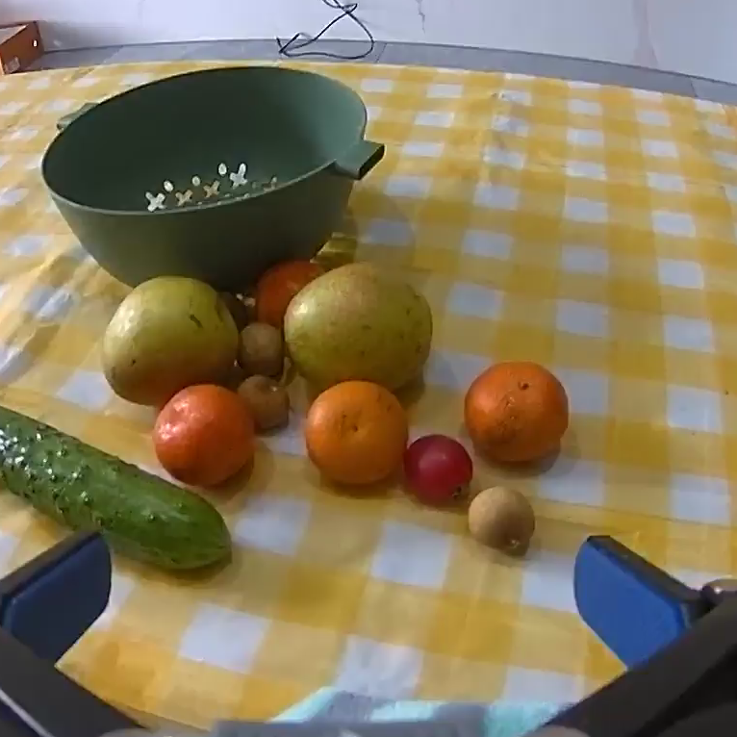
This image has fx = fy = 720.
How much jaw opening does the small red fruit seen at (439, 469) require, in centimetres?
It's about 2.9 centimetres across.
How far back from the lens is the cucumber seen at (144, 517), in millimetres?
The depth is 276 millimetres.
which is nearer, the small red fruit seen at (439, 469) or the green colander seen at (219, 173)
The small red fruit, it seems.
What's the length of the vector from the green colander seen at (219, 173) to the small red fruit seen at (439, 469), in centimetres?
That's roughly 30.5 centimetres.
